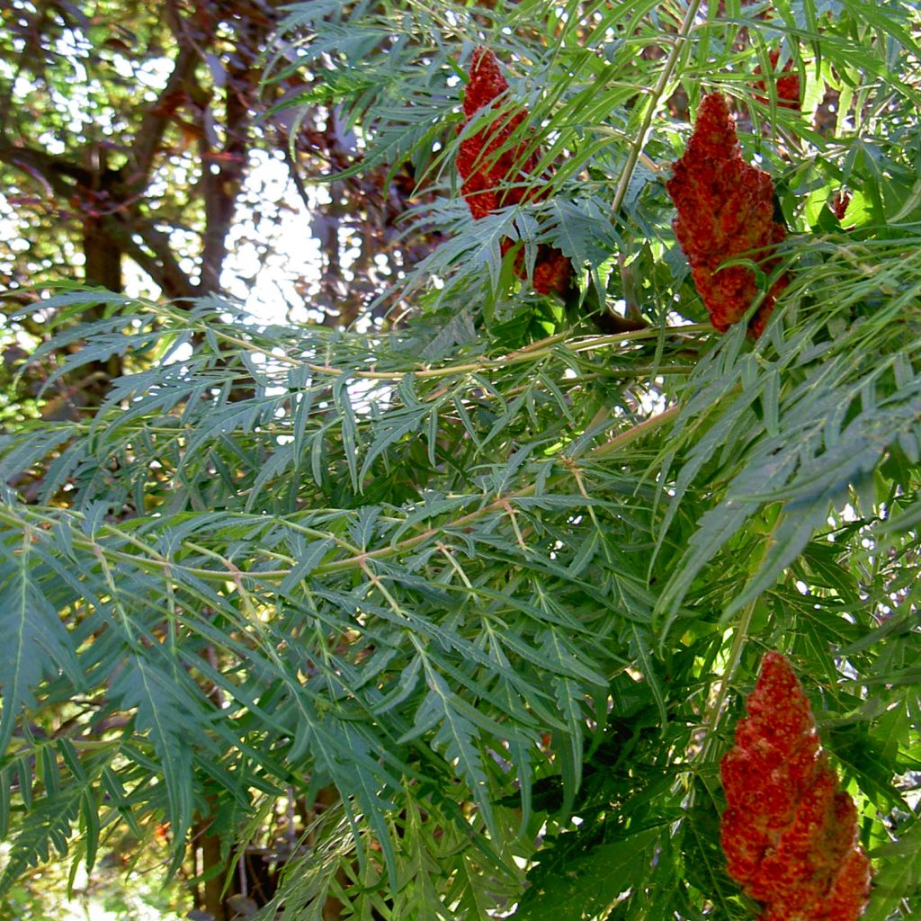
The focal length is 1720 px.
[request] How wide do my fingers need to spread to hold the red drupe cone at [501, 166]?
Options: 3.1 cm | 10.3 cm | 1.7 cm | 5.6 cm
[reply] 5.6 cm
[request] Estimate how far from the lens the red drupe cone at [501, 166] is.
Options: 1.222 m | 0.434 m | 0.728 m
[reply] 1.222 m
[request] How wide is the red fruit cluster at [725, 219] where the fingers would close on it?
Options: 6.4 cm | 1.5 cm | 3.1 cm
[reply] 6.4 cm
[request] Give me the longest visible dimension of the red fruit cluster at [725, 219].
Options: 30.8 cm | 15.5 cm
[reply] 15.5 cm
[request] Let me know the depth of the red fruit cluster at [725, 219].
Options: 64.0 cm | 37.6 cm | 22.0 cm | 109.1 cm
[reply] 109.1 cm
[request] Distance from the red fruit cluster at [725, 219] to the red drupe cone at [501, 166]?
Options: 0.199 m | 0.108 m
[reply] 0.199 m
